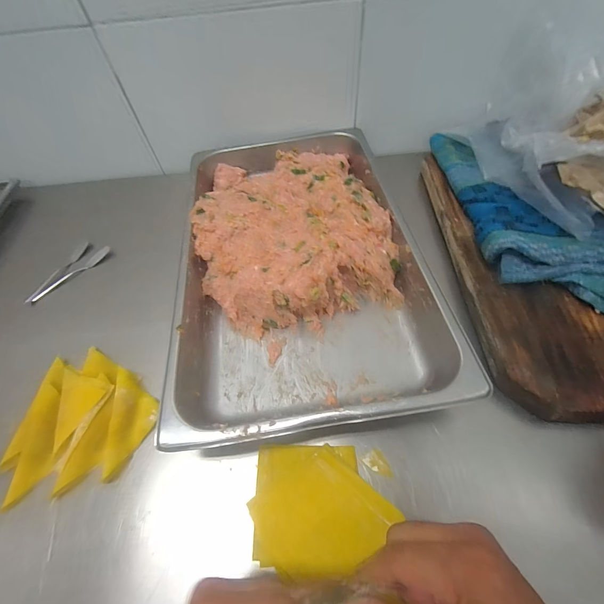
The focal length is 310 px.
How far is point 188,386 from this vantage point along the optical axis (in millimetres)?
341

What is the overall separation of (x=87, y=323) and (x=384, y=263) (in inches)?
20.13

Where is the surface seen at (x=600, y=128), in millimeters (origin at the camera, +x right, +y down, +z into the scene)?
(349, -203, 358)

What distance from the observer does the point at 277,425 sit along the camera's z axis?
28.2cm

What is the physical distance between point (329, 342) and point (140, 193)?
55.3 cm

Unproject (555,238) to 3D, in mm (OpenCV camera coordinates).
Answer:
(313, -78, 378)

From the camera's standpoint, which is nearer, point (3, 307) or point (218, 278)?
point (218, 278)

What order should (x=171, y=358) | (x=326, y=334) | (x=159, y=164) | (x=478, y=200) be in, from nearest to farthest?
(x=171, y=358) < (x=326, y=334) < (x=478, y=200) < (x=159, y=164)

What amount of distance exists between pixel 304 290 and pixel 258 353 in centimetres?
10.4

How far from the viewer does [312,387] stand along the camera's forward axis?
0.363 m

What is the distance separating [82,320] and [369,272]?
0.492 meters

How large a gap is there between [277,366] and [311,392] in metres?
0.055

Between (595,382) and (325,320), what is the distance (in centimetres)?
29.1

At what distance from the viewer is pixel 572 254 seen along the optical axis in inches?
14.53

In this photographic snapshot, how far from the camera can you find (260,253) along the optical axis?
1.328ft

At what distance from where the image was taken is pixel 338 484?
0.303m

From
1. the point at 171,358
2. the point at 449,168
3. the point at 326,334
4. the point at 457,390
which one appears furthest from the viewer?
the point at 449,168

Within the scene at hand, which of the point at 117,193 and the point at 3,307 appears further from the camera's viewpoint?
the point at 117,193

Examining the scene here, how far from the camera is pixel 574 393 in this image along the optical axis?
30.2 centimetres

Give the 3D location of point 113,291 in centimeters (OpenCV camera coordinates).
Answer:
(-34.9, -2.0, 56.6)

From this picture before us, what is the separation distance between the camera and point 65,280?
500 mm

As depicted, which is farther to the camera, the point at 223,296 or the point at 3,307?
the point at 3,307

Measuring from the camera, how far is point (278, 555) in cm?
27.5
